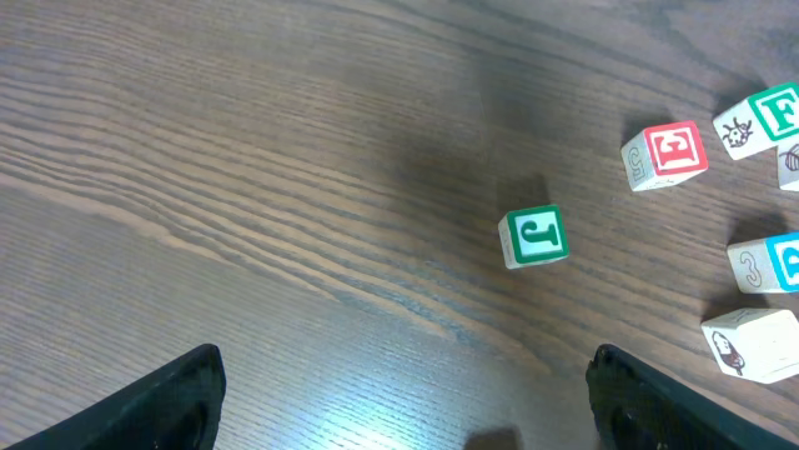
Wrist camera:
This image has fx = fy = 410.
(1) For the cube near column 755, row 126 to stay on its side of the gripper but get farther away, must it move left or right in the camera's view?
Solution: right
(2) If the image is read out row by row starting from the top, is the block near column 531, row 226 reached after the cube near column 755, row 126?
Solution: yes
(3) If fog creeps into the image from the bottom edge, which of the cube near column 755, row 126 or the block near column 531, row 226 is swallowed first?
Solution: the block
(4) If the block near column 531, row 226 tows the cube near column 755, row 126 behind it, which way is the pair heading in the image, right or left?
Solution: left
